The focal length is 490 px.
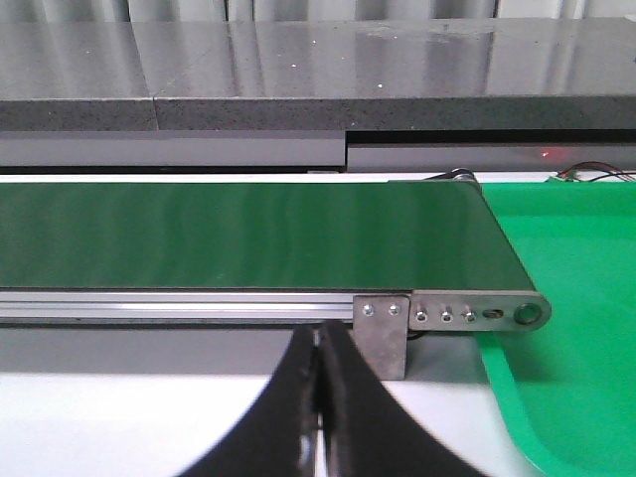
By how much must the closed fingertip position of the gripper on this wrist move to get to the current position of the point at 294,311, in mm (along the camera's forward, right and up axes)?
(181, -15, -19)

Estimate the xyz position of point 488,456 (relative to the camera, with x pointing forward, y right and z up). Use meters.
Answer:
(0.273, 0.096, -0.127)

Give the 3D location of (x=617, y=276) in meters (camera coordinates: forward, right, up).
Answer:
(0.409, 0.251, -0.041)

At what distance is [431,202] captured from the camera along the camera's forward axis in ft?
1.268

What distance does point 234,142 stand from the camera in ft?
1.949

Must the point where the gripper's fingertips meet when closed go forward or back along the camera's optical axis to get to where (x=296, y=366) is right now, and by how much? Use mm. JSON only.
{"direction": "back", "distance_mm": 26}

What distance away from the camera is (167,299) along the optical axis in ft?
0.972

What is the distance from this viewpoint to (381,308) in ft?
0.962

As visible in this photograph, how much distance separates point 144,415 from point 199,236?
0.394ft

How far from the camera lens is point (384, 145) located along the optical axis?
0.601 m

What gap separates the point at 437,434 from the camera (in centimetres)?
28.6

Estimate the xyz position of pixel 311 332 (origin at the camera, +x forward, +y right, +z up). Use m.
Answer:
(0.107, -0.001, -0.023)

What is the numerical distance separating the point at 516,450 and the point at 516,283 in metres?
0.093

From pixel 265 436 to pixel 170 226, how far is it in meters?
0.306

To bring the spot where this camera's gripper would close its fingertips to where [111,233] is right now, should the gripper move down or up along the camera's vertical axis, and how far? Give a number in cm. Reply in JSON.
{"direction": "up", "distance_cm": 2.8}

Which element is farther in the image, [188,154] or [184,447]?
[188,154]

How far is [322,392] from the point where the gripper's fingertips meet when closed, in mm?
28

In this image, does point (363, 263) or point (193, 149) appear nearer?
point (363, 263)

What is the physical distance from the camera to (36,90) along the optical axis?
59.2 cm

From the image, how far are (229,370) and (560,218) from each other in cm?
35.9

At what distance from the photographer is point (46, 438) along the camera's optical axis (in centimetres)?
28.7

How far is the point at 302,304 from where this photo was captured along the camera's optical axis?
0.969ft

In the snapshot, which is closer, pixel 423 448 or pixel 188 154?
pixel 423 448

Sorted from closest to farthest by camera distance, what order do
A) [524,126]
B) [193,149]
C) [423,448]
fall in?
[423,448]
[524,126]
[193,149]

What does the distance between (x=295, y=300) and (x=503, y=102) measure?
0.383m

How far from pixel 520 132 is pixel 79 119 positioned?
0.519 meters

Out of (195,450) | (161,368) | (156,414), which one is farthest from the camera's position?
(161,368)
